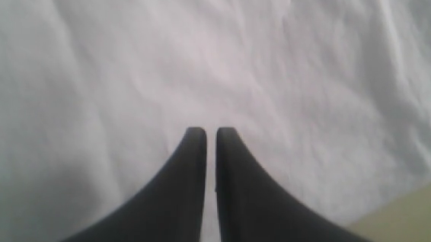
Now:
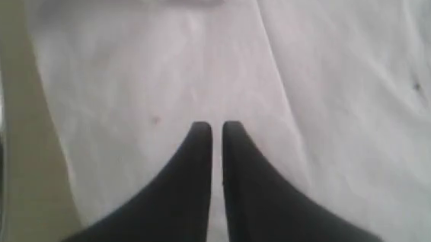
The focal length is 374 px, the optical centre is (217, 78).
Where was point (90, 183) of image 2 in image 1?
out of view
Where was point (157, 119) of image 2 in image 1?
out of view
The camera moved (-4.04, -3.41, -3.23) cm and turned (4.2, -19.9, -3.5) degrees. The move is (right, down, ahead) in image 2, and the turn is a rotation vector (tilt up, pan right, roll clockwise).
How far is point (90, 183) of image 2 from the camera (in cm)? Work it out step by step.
Match in image 1: out of view, so can't triangulate
Estimated depth ≈ 18.0 cm
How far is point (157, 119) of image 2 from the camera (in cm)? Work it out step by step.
Match in image 1: out of view, so can't triangulate
Estimated depth ≈ 18.3 cm
